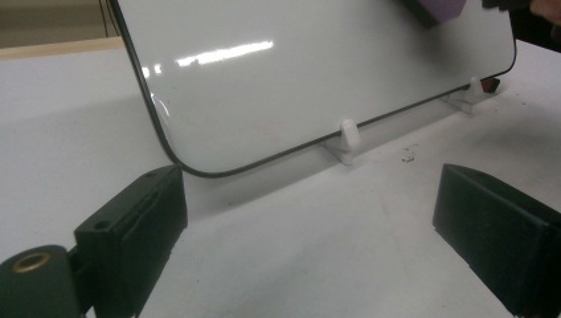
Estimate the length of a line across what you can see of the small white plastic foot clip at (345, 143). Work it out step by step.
Actual span ≈ 2.7 cm
Edge pixels: (336, 156), (357, 129)
Apparent span = √((357 − 336)² + (156 − 129)²) = 34 px
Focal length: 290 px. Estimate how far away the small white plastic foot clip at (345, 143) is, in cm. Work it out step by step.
Depth = focal length × actual span ÷ apparent span = 290 × 2.7 ÷ 34 = 23.0 cm
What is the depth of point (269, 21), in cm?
18.6
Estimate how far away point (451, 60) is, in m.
0.271
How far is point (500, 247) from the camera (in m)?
0.071
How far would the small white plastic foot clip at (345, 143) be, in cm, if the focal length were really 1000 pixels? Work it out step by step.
Depth = focal length × actual span ÷ apparent span = 1000 × 2.7 ÷ 34 = 79.4 cm
